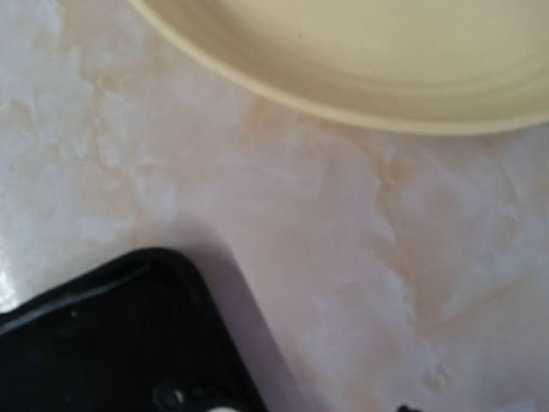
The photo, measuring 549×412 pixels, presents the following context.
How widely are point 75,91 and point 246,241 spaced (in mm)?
76

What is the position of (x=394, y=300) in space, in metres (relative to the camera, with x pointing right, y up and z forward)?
(0.036, -0.028, 0.124)

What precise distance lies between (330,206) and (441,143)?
0.039 metres

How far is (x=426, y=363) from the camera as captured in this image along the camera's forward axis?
122 mm

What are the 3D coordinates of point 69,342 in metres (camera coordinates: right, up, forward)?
(-0.062, -0.042, 0.124)

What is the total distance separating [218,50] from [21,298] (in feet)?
0.329

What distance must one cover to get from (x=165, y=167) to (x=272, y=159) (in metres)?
0.033

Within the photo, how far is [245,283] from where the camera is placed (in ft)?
0.416

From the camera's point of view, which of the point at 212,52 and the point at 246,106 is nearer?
the point at 212,52

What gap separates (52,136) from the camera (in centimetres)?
13.5

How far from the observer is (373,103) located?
0.370 ft

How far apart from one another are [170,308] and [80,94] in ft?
0.247

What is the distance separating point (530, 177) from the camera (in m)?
0.124

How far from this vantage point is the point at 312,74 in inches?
4.83

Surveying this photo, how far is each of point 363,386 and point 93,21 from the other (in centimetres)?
14.7

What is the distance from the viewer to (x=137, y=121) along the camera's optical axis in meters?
0.133

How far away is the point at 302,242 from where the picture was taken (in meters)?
0.127

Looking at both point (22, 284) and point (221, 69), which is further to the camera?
point (22, 284)

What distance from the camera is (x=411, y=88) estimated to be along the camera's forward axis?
12.1 centimetres

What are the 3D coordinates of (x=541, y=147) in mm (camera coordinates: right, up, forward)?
(86, 19, 125)
